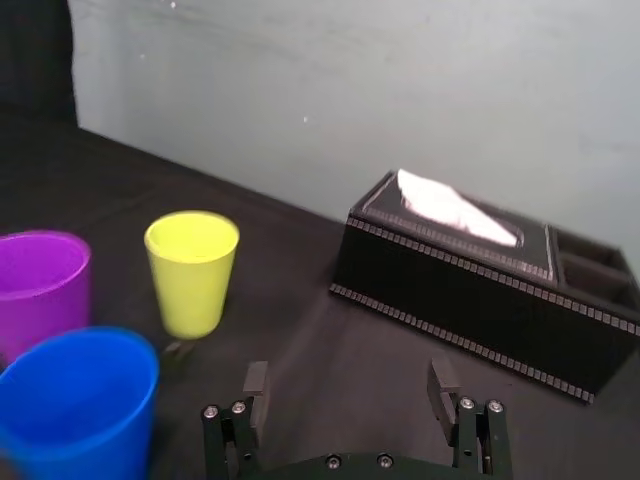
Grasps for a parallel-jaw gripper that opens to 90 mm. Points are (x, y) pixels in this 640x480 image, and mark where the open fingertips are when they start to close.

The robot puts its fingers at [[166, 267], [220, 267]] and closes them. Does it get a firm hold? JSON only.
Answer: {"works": false, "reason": "too_narrow"}

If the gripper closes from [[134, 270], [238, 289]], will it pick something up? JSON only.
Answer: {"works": true}

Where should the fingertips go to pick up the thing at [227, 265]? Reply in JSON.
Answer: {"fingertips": [[132, 268], [249, 267]]}

